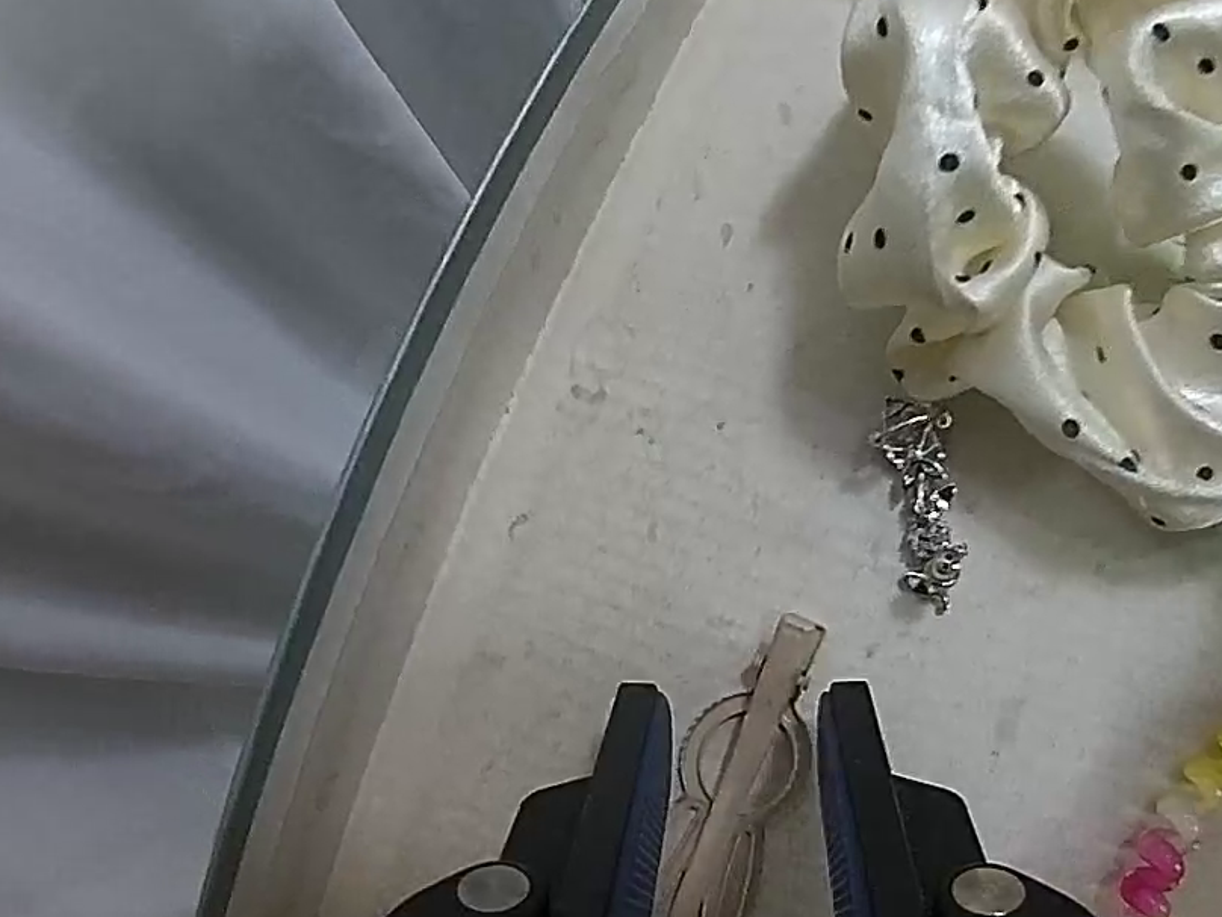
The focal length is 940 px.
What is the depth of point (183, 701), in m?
0.52
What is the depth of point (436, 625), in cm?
14.6
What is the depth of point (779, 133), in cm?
16.1
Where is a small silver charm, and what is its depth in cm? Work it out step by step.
Location: (908, 439)
Opposite edges: (906, 398), (932, 605)
Size in pixels = √((932 − 906)² + (605 − 398)²) = 209 px
Real size ≈ 3.2 cm
Depth = focal length × real size / size in pixels = 940 × 3.2 / 209 = 14.4 cm
